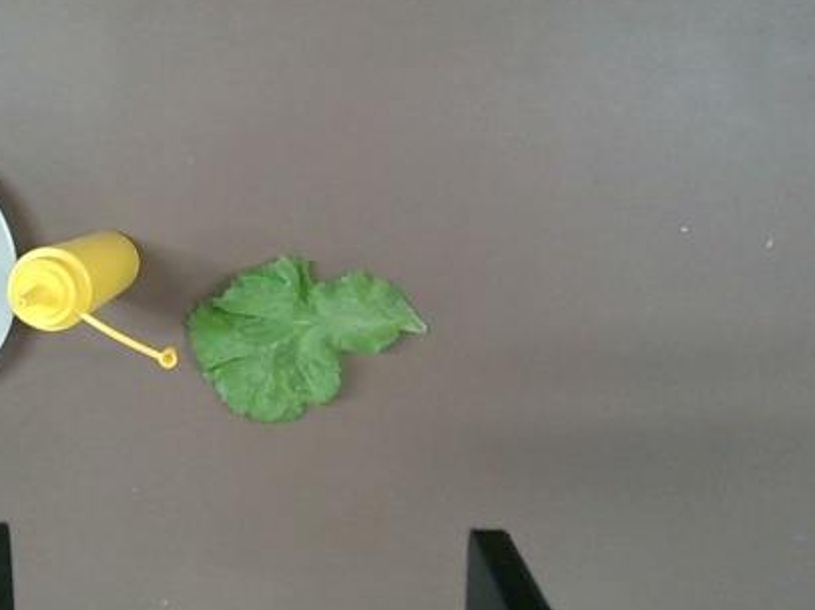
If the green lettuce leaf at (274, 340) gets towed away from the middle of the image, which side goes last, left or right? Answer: right
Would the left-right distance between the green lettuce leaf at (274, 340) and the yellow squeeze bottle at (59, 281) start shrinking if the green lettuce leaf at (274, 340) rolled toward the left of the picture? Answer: yes
